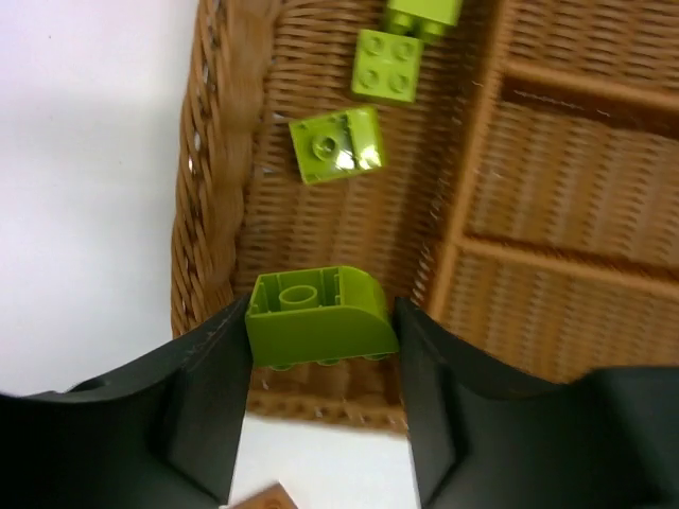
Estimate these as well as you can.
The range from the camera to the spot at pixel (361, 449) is 28.4 cm.
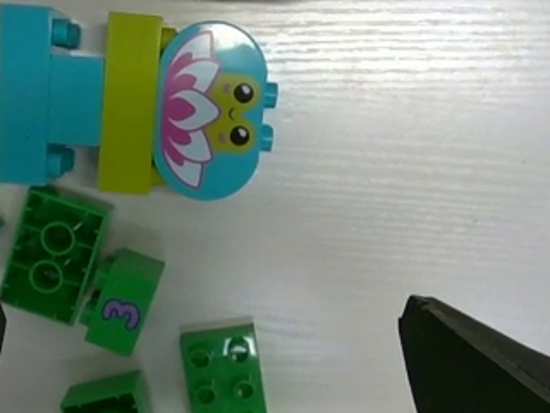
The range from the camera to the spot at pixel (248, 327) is 28.1 cm.
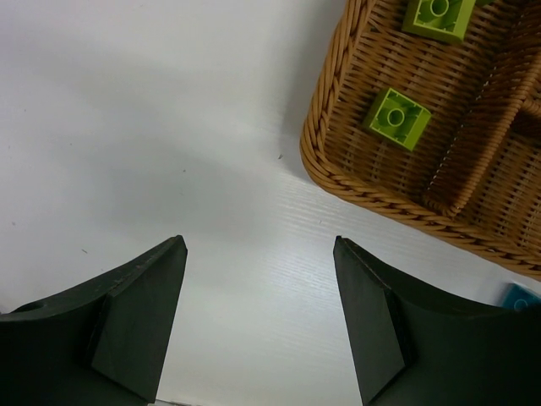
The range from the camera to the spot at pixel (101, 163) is 27.0 cm.
